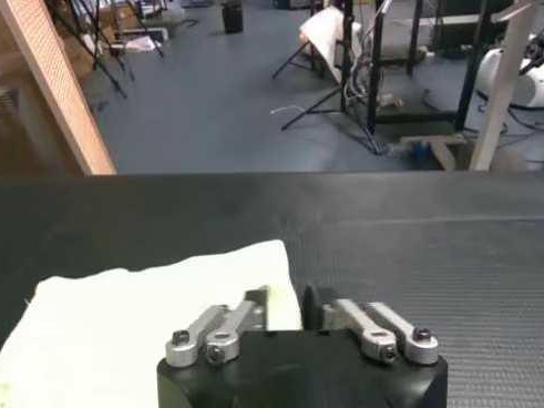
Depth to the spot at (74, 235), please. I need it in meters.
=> 0.29
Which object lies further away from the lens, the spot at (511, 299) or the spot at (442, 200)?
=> spot at (442, 200)
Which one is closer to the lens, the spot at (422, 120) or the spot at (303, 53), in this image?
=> spot at (422, 120)
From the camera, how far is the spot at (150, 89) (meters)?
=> 3.13
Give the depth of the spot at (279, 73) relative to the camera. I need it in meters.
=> 3.12
